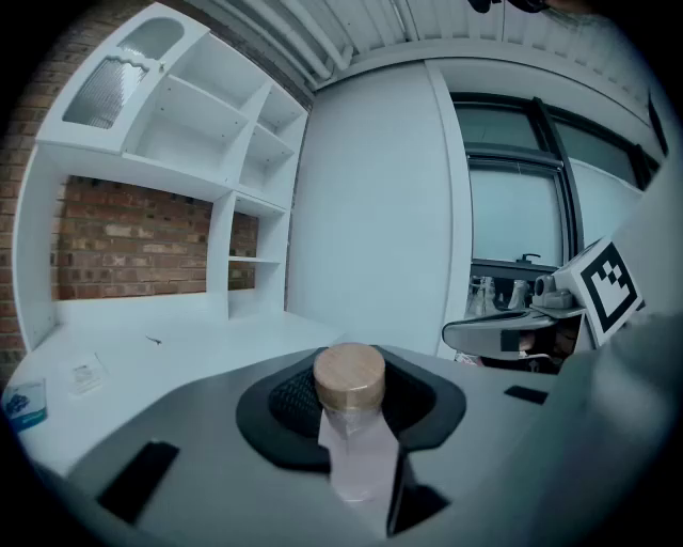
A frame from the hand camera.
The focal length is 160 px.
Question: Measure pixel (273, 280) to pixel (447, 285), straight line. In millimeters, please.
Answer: Around 865 mm.

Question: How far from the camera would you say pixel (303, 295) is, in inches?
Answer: Roughly 42.9 in from the viewpoint.

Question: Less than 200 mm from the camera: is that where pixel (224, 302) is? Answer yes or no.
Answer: no

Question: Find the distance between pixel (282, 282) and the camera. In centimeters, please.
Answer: Roughly 77.0 cm.

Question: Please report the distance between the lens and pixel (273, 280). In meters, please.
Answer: Somewhere near 0.769 m.

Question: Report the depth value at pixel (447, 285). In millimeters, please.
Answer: Maybe 713 mm.

